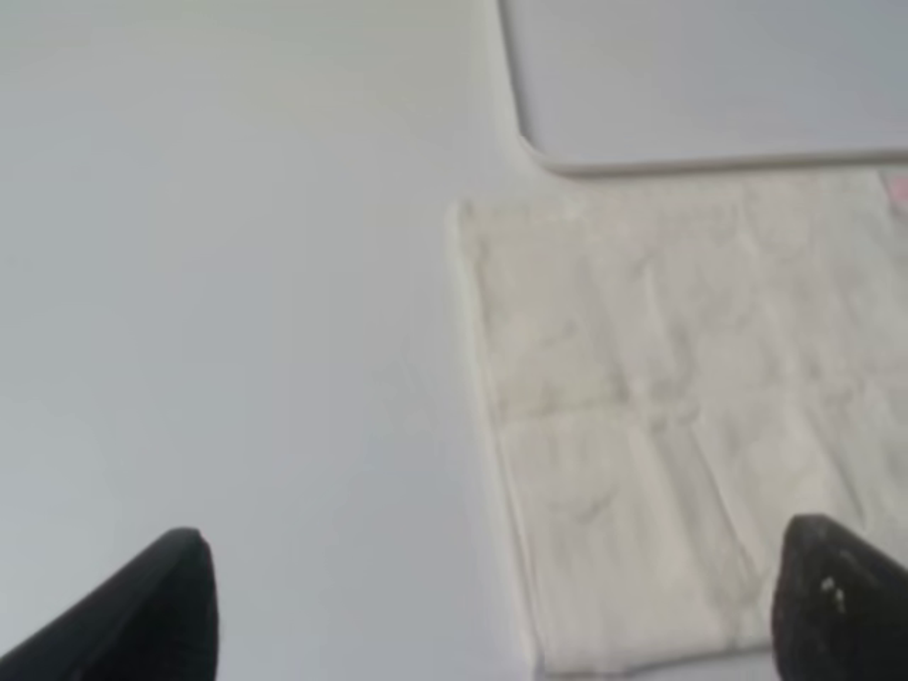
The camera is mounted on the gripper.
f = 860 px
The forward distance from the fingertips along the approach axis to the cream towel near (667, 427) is 25.8 cm.
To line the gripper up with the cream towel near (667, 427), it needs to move 9.6 cm to the right.
